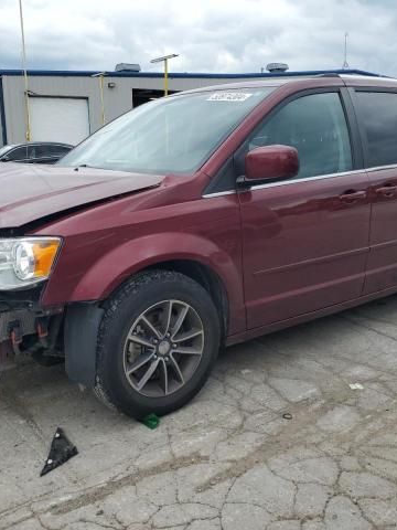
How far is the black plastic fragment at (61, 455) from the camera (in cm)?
284.6
